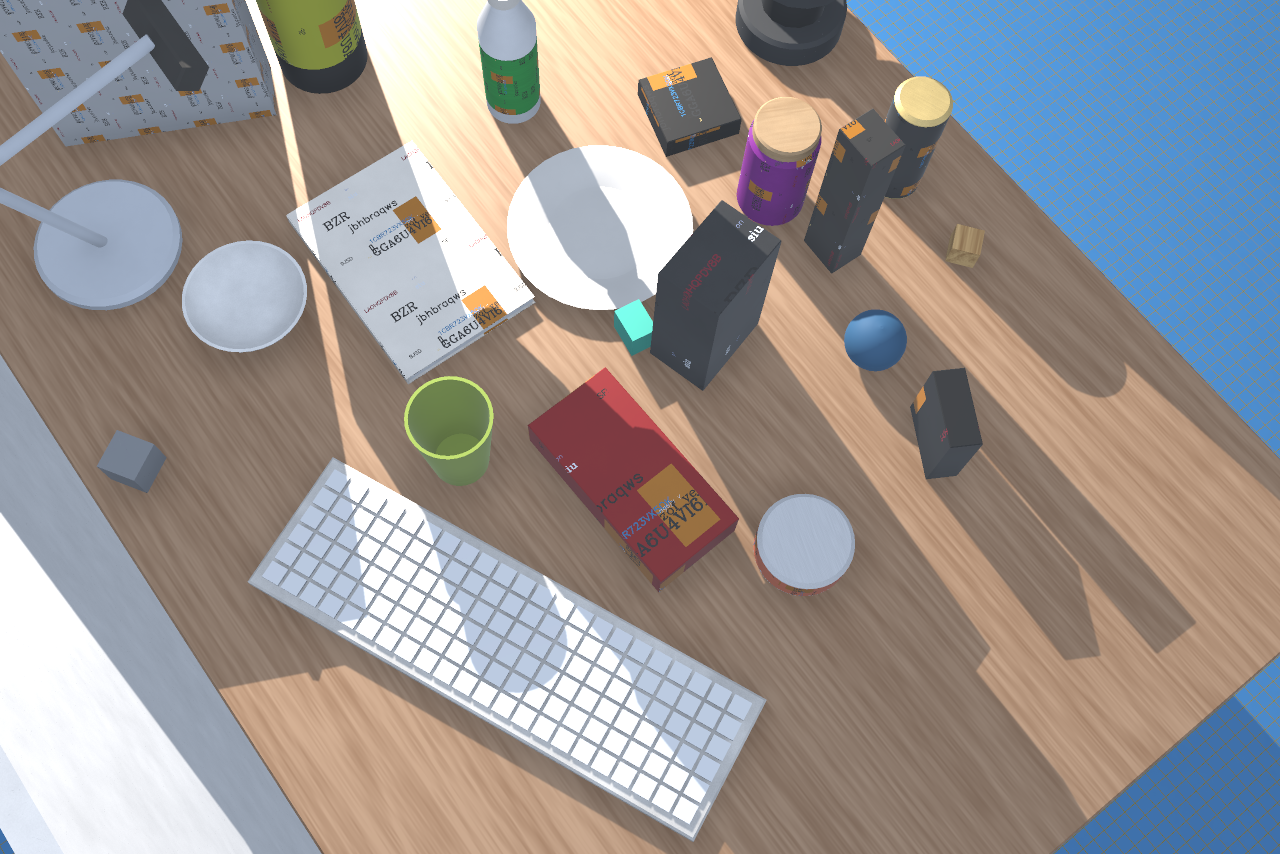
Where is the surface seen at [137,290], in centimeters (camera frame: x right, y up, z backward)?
(-46.3, 12.6, -120.2)

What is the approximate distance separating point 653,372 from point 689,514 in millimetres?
156

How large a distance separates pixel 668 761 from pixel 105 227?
0.71 metres

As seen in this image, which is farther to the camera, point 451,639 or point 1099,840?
point 1099,840

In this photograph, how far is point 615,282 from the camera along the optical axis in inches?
48.51

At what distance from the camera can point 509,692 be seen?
1.09 meters

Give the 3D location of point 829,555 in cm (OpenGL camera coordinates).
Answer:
(16.2, -11.0, -111.8)

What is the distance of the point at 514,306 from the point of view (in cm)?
121.4

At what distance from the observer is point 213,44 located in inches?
46.27

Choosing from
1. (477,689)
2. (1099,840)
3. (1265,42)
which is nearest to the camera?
(477,689)

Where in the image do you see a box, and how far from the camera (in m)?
(712, 294), 1.057 m

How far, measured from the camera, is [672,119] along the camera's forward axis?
1274 millimetres

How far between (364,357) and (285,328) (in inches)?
2.98

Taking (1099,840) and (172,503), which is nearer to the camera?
(172,503)

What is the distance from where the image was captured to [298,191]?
126.2cm

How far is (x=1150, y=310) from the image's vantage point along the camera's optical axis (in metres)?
2.19

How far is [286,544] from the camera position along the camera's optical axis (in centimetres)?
112.3

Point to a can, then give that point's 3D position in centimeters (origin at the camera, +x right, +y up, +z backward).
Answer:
(804,544), at (14.1, -10.1, -112.1)

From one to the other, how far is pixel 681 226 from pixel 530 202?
14.7cm
